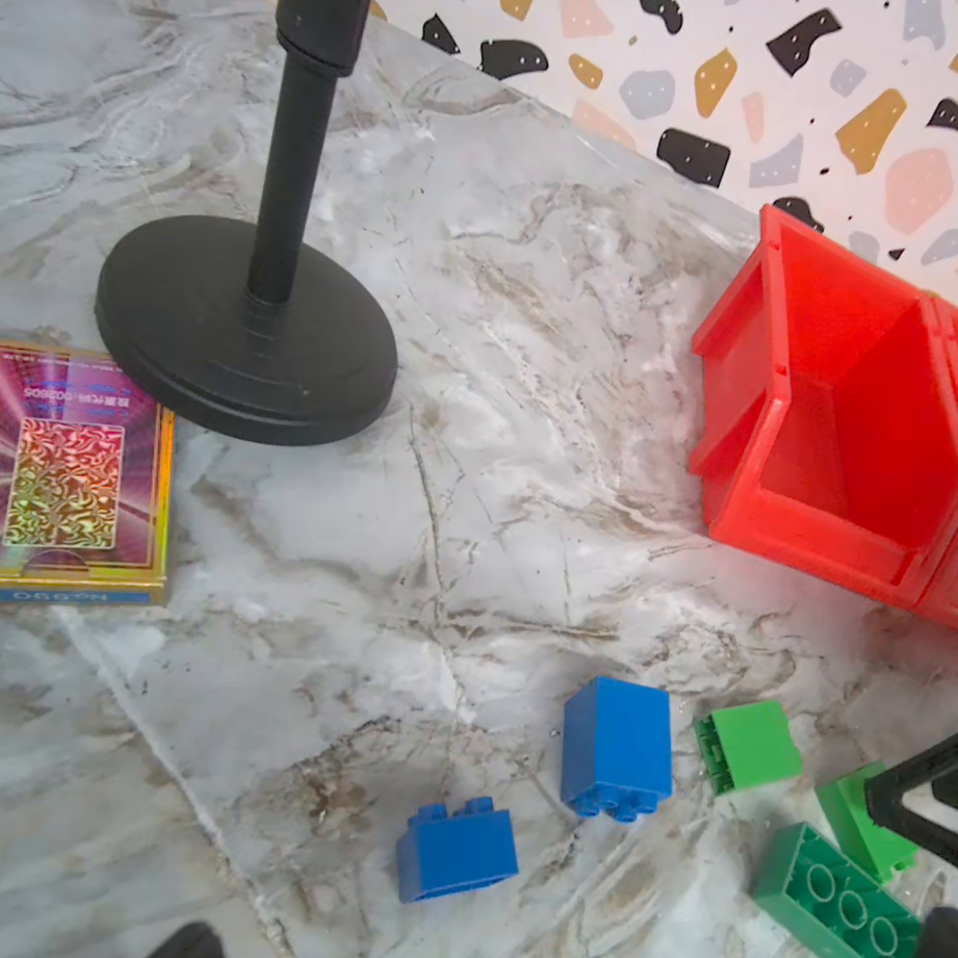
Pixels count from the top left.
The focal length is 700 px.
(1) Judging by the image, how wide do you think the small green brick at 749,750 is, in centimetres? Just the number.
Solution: 4.1
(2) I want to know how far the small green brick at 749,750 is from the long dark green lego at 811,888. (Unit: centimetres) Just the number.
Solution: 5.5
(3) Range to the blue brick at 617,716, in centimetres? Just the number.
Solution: 26.2
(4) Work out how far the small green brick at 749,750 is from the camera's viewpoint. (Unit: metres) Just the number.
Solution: 0.298
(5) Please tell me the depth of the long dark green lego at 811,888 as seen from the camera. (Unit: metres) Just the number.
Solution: 0.282
